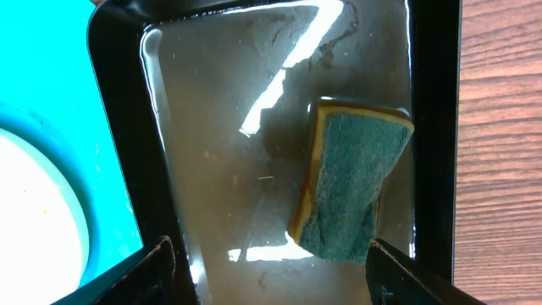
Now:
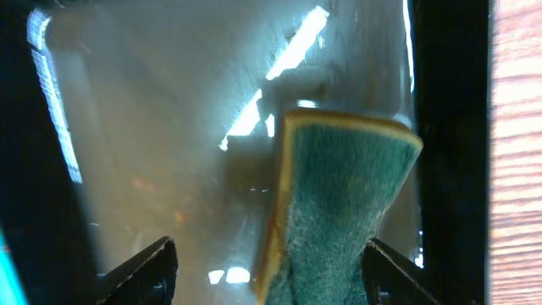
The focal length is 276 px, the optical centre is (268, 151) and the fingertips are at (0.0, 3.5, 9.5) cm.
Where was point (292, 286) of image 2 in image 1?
[320, 226]
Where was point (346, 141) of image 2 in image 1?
[361, 125]
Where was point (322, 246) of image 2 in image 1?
[342, 196]
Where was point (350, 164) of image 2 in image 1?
[363, 140]
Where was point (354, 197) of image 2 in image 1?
[365, 163]
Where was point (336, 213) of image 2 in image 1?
[353, 173]
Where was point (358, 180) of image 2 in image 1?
[368, 151]
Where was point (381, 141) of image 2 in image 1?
[385, 124]
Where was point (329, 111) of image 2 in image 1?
[350, 103]
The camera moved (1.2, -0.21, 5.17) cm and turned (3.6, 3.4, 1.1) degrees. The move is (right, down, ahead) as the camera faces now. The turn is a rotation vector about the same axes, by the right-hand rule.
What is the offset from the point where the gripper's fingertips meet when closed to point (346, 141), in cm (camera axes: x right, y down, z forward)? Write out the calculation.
Match in image 1: (361, 125)
Lens distortion: small
With the camera's turn undone = (361, 125) rotated by (-3.6, -3.4, -1.1) degrees = (342, 141)
Shift in x = 342 - 346 = -4 px, too small to triangulate
Estimated depth ≈ 9.4 cm
Right of the camera = (x - centre x) · depth / focal length = (346 - 268) · 9.4 / 276 = 2.7 cm
Down from the camera = (y - centre y) · depth / focal length = (141 - 151) · 9.4 / 276 = -0.3 cm
Offset = (right, down, depth) - fingertips = (2.7, -0.3, 9.4) - (0.0, 3.5, 9.5) = (2.7, -3.8, -0.1) cm
Would the fingertips close on that exact spot? no
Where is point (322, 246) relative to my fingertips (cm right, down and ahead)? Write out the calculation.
Match in image 1: (342, 196)
Lens distortion: small
With the camera's turn undone = (342, 196) rotated by (-3.6, -3.4, -1.1) degrees = (326, 212)
Shift in y = 212 - 246 = -34 px
Pixels from centre = 212 - 151 = 61 px
Depth = (focal length · move down - pixels from centre · move ahead) / shift = (276 · (-0.21) - 61 · 5.17) / (-34) = (-57.96 - 315.37) / (-34) = -373.33 / (-34) = 11.0 cm
Right of the camera = (x - centre x) · depth / focal length = (322 - 268) · 11.0 / 276 = 2.2 cm
Down from the camera = (y - centre y) · depth / focal length = (246 - 151) · 11.0 / 276 = 3.8 cm
Offset = (right, down, depth) - fingertips = (2.2, 3.8, 11.0) - (0.0, 3.5, 9.5) = (2.2, 0.3, 1.5) cm
Would the fingertips close on that exact spot? maybe
